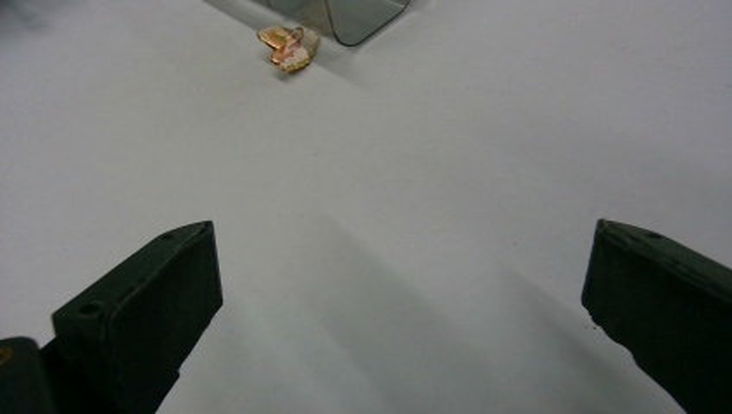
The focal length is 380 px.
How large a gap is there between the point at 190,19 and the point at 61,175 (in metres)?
0.132

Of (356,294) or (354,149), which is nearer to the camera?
(356,294)

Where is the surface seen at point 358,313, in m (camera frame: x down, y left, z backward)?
(0.035, 0.002, -0.122)

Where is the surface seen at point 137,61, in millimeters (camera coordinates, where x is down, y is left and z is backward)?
(-91, 142, -233)

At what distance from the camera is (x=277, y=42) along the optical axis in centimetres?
19.9

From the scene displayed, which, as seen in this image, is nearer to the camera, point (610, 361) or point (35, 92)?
point (610, 361)

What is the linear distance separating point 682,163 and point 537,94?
0.059m

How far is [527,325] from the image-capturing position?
4.41 inches

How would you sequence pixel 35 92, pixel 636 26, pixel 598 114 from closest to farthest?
pixel 598 114
pixel 636 26
pixel 35 92

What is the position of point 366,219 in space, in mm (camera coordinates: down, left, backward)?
(5, -1, -141)

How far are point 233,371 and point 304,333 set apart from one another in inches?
0.98

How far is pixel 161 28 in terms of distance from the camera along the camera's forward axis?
9.87 inches

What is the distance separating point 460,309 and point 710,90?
136 mm

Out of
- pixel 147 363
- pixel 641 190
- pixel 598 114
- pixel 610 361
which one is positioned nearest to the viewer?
pixel 147 363

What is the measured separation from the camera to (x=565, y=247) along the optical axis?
0.403 feet

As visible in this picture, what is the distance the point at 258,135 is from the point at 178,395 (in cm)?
11.1

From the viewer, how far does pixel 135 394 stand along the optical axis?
61 mm

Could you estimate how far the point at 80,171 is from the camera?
0.604 feet

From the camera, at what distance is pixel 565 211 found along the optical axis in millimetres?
130

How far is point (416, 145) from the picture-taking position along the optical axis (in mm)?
157

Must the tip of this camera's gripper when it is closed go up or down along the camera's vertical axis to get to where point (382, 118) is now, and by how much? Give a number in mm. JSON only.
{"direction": "up", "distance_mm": 46}

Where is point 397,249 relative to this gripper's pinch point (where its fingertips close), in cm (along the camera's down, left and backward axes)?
(0.8, -0.3, -2.0)

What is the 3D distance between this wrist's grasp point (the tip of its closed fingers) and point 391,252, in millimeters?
22

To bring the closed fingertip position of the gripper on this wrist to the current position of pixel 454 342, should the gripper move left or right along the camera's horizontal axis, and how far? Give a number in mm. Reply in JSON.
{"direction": "right", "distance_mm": 18}

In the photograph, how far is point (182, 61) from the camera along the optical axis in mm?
224

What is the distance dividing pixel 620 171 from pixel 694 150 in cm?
2.8
